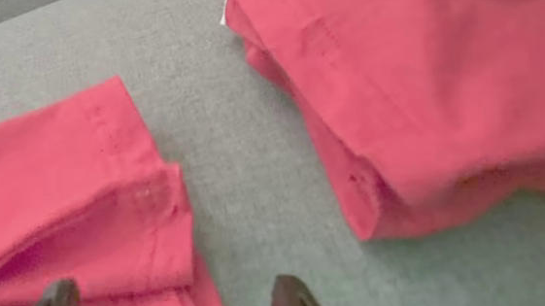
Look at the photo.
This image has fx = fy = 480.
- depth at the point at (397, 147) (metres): 0.13
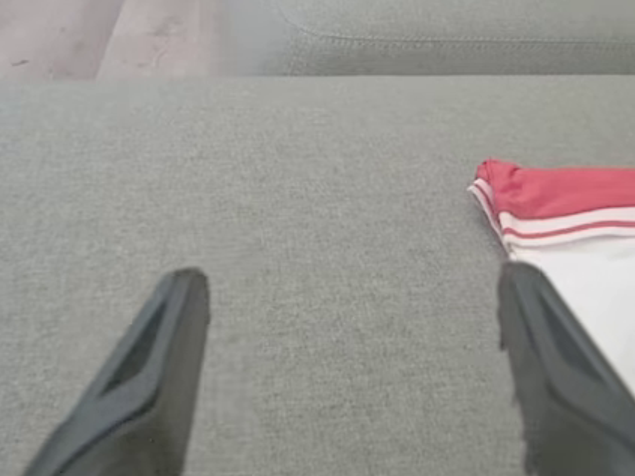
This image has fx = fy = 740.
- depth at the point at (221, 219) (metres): 0.32
